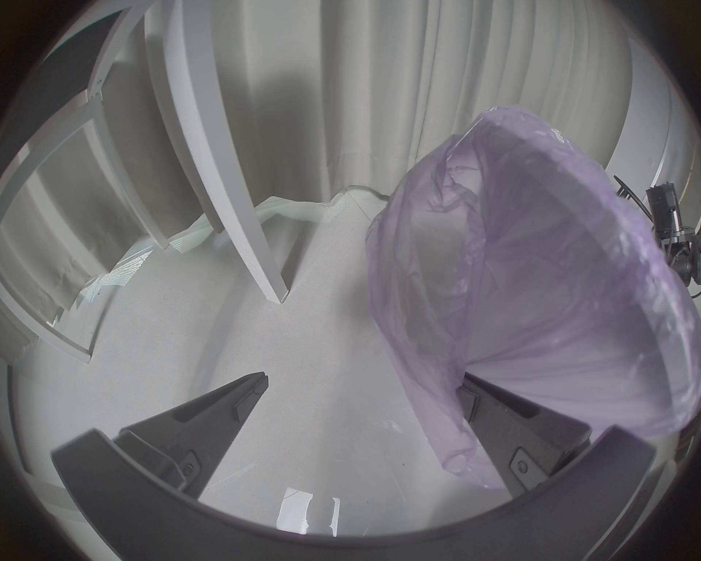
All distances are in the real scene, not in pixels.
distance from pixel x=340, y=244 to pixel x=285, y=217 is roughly 15.8 cm
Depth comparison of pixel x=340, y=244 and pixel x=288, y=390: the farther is pixel x=340, y=244.
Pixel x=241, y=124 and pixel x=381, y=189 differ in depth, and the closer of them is pixel x=241, y=124.
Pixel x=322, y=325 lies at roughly 26.1 cm from the camera.
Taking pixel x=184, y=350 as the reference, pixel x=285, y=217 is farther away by 18.5 cm.
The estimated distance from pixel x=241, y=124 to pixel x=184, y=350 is 39.2 cm.
